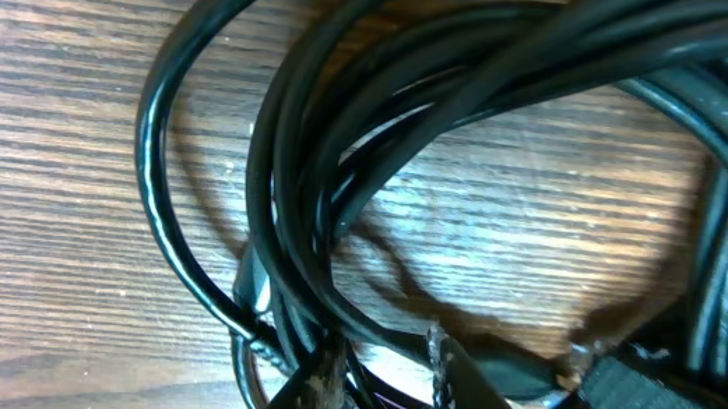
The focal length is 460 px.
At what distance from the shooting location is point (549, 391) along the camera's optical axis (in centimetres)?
13.2

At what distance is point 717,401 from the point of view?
0.290 feet

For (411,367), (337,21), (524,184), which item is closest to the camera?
(337,21)

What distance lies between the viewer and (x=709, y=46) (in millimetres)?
63

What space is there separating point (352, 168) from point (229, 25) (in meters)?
0.033

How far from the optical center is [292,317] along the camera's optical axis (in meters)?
0.100

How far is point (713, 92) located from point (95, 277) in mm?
138

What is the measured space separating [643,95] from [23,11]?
107 mm

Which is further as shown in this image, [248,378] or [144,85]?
[248,378]

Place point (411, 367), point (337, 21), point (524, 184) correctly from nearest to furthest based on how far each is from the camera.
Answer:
point (337, 21), point (524, 184), point (411, 367)

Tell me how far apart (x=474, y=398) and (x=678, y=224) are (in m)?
0.070

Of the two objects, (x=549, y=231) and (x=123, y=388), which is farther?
(x=123, y=388)

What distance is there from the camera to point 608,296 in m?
0.114

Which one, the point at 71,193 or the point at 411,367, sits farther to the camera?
the point at 411,367

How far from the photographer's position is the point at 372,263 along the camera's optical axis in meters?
0.111

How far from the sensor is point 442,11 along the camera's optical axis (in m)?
0.077

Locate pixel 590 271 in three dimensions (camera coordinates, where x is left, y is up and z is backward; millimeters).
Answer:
(-57, -17, -110)

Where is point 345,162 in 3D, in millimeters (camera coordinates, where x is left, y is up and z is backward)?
(3, 8, -88)

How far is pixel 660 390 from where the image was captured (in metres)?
0.094

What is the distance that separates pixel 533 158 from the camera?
92 millimetres

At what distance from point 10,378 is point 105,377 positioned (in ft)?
0.095

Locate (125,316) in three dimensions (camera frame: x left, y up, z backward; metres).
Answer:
(0.064, -0.030, -0.126)

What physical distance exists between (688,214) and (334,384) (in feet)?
0.283
